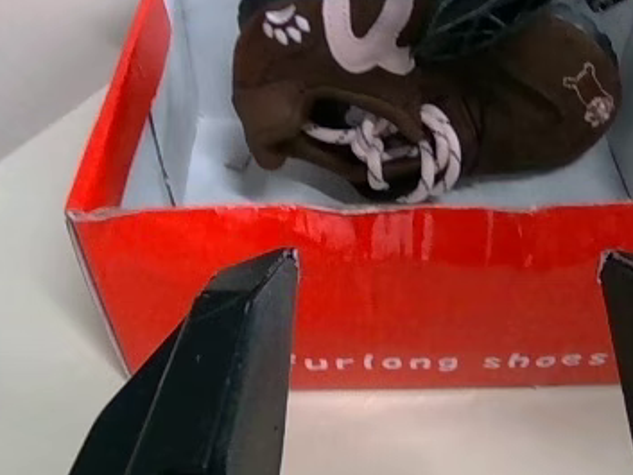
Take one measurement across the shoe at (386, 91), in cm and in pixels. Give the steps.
Real span ≈ 14.2 cm
Opposite edges: (234, 70), (608, 124)
Span in pixels = sqrt((608 - 234)^2 + (124 - 70)^2) = 378 px
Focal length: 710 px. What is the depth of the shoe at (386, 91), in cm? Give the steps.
Depth = focal length * real span / span in pixels = 710 * 14.2 / 378 = 26.7 cm
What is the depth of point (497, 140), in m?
0.267
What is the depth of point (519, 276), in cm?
19.2
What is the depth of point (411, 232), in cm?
17.8
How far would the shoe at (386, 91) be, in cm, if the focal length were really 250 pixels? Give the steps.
Depth = focal length * real span / span in pixels = 250 * 14.2 / 378 = 9.4 cm
